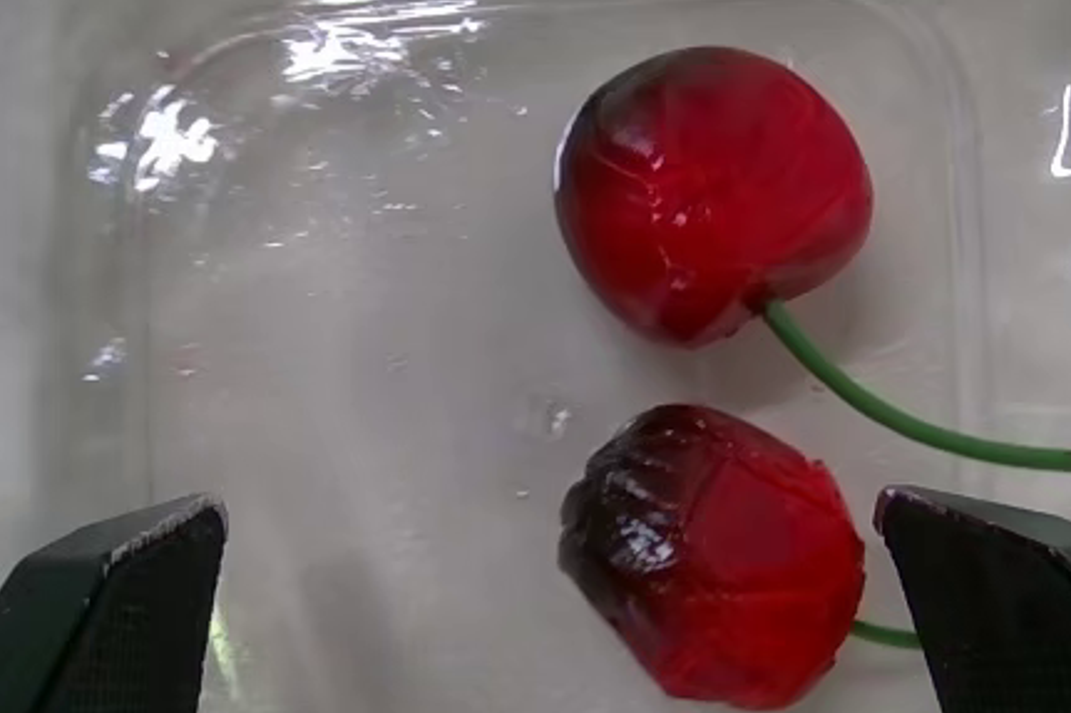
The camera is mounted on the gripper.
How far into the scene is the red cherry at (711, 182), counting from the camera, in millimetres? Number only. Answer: 100
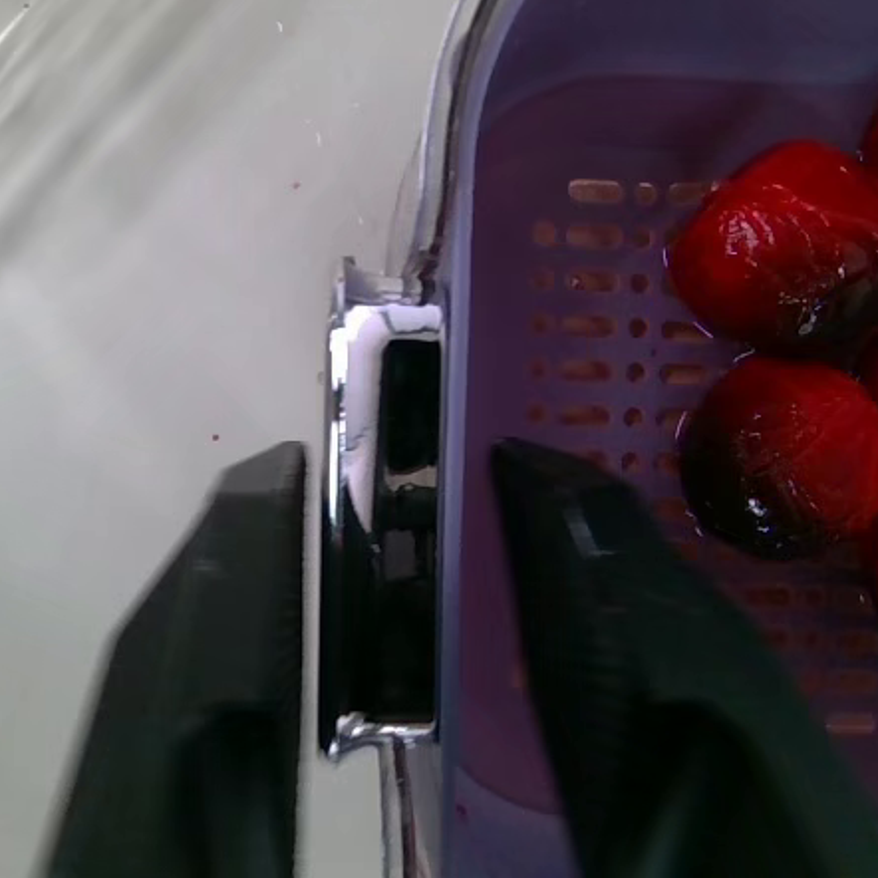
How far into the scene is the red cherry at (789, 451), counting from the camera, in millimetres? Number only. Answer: 114
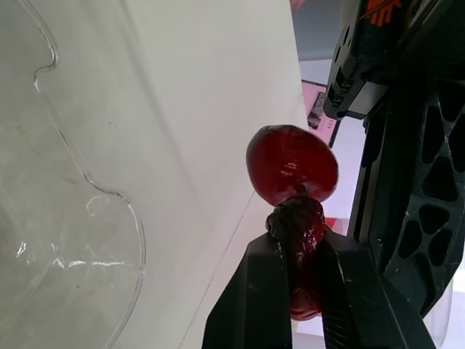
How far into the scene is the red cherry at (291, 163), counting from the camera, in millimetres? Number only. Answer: 101
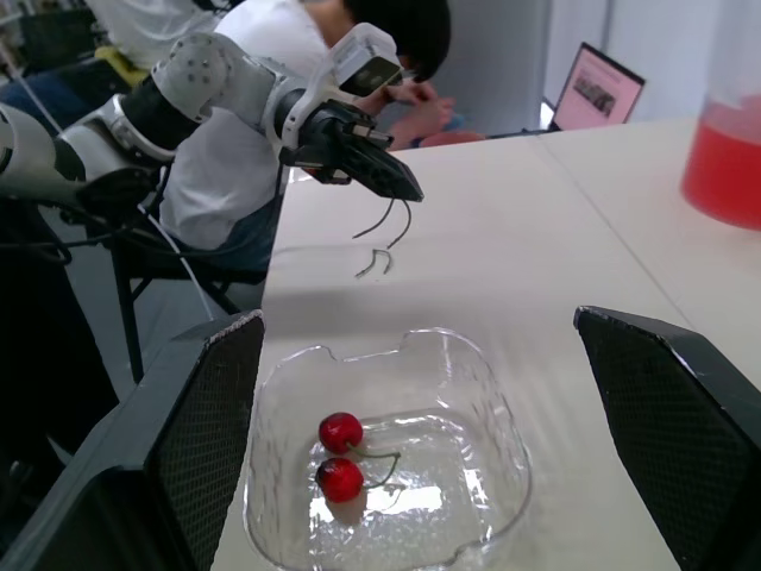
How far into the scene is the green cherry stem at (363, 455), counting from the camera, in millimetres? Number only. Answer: 340
